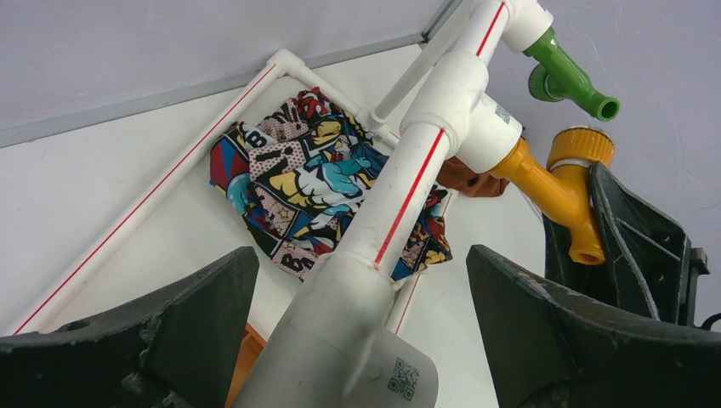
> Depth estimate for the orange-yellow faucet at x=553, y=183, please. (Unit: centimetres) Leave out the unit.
22.3
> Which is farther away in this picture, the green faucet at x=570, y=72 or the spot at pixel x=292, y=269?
spot at pixel x=292, y=269
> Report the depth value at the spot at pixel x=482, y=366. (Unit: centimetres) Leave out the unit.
59.9
